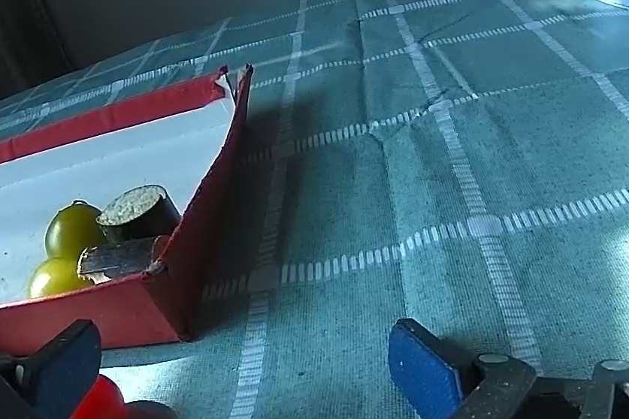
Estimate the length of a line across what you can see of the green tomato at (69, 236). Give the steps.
Physical size ≈ 3.2 cm
Opposite edges: (47, 255), (99, 212)
Size in pixels = √((99 - 47)² + (255 - 212)²) = 67 px
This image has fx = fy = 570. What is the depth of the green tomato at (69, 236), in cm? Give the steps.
Depth = focal length × physical size / size in pixels = 570 × 3.2 / 67 = 27.2 cm
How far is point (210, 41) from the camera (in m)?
0.566
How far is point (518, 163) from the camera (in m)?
0.221
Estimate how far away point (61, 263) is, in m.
0.216
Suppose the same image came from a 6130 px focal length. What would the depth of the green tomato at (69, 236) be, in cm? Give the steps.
Depth = focal length × physical size / size in pixels = 6130 × 3.2 / 67 = 292.8 cm
